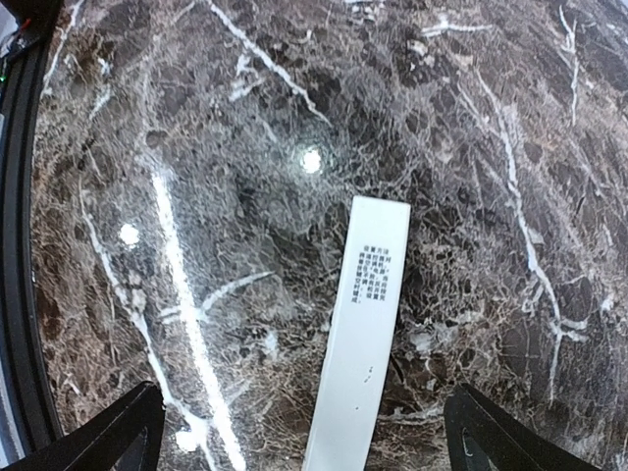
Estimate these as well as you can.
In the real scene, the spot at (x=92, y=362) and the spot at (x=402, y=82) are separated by 27.6 centimetres, point to point.
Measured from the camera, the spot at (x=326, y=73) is 21.2 centimetres away.
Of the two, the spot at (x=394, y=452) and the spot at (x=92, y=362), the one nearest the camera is the spot at (x=394, y=452).
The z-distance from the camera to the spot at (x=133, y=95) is 22.5 centimetres.
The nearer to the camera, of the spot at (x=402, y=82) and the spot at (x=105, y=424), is the spot at (x=105, y=424).
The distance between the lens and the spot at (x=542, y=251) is 16.9 centimetres.
